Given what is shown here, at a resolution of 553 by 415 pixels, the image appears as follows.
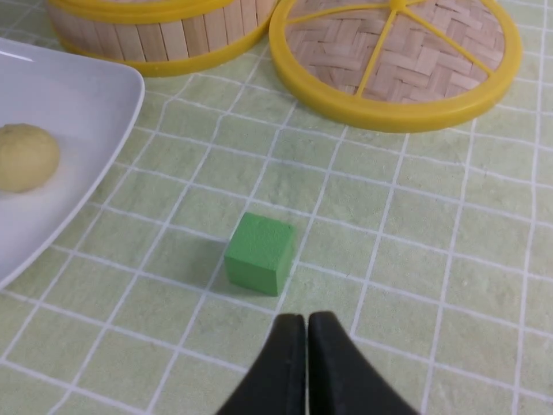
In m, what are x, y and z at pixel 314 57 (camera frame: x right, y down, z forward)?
(0.033, -0.130, 0.457)

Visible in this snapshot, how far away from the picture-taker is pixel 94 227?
374 millimetres

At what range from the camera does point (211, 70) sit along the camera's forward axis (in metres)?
0.48

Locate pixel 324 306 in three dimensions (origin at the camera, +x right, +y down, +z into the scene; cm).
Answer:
(3.1, 6.4, 33.4)

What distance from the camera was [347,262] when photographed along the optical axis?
0.35 metres

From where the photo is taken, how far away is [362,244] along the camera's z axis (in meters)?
0.36

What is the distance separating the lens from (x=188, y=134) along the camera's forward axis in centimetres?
42.9

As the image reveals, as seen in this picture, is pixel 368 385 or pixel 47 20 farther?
pixel 47 20

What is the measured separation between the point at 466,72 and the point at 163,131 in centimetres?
25.9

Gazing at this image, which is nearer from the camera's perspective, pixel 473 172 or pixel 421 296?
pixel 421 296

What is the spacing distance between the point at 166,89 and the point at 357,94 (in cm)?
16.7

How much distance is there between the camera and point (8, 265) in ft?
1.15

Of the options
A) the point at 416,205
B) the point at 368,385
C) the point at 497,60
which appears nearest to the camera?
the point at 368,385

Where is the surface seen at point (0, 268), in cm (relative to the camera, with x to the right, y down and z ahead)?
(-18.2, 4.1, 34.8)

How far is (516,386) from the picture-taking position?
0.30 m

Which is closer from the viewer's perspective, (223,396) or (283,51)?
(223,396)

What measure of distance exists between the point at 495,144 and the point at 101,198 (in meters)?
0.31

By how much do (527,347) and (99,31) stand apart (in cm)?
40.3

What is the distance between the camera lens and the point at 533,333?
32.2 cm

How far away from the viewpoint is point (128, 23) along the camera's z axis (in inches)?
17.09

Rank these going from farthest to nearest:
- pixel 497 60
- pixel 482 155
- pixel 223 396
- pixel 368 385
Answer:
pixel 497 60
pixel 482 155
pixel 223 396
pixel 368 385

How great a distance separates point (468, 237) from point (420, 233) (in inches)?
1.30
